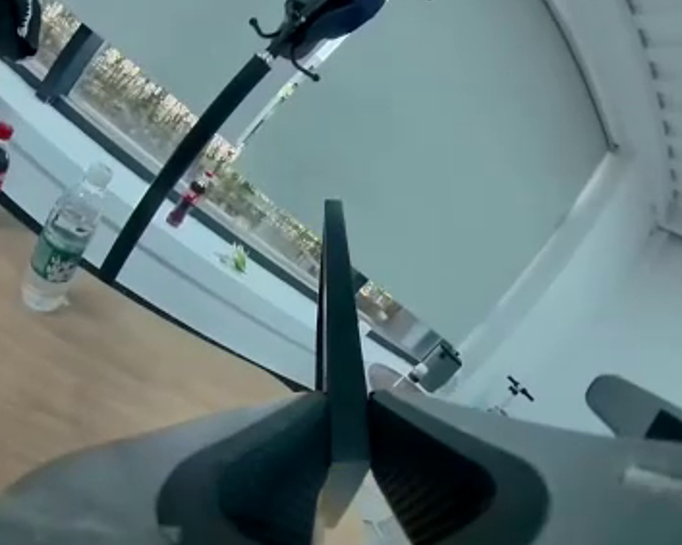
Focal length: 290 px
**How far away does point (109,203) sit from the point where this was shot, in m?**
0.801 metres.

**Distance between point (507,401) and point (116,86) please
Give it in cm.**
283.5 centimetres.

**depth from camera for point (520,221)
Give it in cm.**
155.1 centimetres.

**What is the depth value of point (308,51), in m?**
0.577 metres.

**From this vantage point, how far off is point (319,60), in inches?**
37.9 inches.

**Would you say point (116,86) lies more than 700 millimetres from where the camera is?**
Yes.

